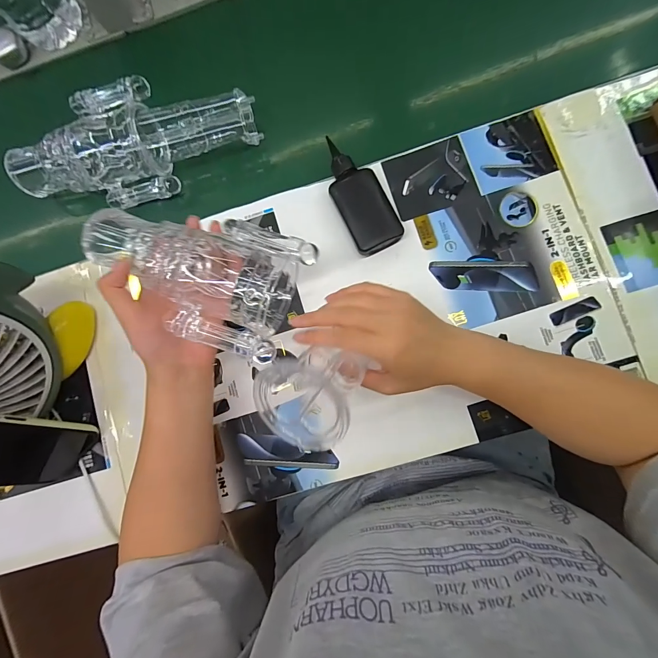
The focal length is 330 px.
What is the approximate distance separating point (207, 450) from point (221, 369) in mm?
95

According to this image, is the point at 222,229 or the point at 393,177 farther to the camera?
the point at 393,177

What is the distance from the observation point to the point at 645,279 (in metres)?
0.350

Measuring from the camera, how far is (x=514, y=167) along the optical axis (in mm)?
376

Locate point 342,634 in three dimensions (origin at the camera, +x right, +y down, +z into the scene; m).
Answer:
(0.009, 0.198, 0.214)

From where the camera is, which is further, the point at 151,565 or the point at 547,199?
the point at 547,199

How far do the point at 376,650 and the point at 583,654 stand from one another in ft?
0.384

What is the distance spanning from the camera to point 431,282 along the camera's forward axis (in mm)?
371

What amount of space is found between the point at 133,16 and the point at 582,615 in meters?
0.769

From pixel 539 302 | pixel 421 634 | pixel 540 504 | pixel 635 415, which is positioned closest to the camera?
pixel 421 634

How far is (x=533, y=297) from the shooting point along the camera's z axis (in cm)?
36.0

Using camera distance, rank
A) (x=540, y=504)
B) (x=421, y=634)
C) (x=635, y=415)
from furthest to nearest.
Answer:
(x=540, y=504) > (x=635, y=415) > (x=421, y=634)

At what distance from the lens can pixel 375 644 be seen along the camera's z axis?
0.213 metres

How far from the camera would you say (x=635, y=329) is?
346 millimetres

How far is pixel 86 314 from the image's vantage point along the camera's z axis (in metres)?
0.389

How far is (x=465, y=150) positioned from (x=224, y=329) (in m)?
0.337

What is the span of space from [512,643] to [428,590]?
0.057 meters

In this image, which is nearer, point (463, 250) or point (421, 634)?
point (421, 634)

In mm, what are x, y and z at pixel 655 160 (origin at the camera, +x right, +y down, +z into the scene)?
(354, -183, 357)

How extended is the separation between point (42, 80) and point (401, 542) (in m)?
0.751

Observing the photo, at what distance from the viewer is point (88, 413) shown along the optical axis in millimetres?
393

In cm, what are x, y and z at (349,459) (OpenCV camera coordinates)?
(2.2, 14.1, 35.6)

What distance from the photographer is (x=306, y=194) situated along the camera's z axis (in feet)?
1.280
